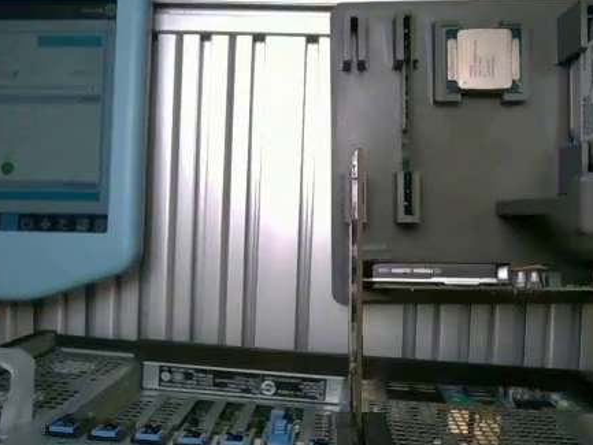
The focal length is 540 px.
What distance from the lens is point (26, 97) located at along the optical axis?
374mm

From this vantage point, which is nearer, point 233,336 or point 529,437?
point 529,437

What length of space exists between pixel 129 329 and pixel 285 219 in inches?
5.58

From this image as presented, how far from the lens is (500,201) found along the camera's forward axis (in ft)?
1.20

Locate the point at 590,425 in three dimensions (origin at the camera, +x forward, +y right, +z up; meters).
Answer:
(0.308, 0.172, -0.119)

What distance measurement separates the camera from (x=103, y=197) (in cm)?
36.6

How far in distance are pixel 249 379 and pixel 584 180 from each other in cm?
25.1

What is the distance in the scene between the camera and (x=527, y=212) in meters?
0.31

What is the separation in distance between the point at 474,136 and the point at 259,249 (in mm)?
174

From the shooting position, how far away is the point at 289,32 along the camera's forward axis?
393 millimetres

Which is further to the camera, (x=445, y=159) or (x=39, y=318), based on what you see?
(x=39, y=318)

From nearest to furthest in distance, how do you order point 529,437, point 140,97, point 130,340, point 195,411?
1. point 529,437
2. point 195,411
3. point 140,97
4. point 130,340

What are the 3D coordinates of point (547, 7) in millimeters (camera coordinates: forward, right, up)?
(368, 175, 151)

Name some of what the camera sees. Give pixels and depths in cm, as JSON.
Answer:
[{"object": "square chip", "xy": [484, 58], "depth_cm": 36.0}, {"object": "gray holder", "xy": [425, 229], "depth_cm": 37.7}]

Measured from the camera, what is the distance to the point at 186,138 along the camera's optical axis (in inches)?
15.76

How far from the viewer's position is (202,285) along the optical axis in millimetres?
400

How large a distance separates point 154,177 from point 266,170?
0.08 meters

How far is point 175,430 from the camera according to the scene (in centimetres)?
26.8
